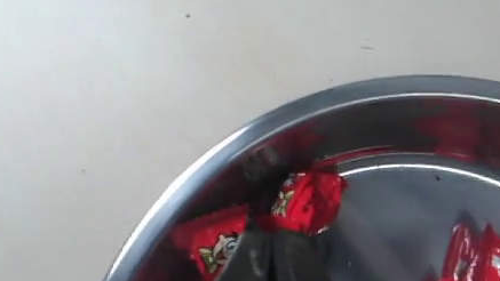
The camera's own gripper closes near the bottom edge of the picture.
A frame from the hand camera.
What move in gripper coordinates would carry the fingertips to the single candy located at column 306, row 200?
0.5 inches right / 0.9 inches down / 2.9 inches forward
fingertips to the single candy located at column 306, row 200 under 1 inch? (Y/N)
N
